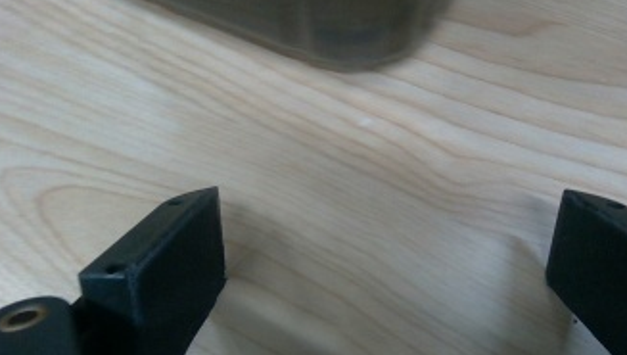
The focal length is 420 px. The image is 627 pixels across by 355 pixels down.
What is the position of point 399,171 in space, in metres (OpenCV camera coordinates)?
(0.024, -0.002, 0.113)

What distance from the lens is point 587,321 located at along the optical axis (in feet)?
0.244

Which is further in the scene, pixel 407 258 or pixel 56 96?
pixel 56 96

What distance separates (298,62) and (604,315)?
0.107 meters

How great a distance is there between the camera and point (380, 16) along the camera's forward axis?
125mm

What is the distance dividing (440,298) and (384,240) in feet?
0.063

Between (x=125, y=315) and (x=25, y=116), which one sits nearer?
(x=125, y=315)

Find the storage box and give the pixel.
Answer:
(303, 12)

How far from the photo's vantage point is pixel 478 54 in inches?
5.21

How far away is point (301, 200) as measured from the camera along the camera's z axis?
0.112m

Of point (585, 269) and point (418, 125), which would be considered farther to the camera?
point (418, 125)

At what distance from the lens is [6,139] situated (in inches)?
5.12

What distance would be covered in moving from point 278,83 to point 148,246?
0.078 m

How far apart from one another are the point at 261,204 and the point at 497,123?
7.1 cm

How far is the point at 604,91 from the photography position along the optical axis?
0.121 metres

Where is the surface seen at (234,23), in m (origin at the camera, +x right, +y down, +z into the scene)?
(-0.026, -0.052, 0.145)

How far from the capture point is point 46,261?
0.109 metres

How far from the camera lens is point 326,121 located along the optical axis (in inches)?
4.87
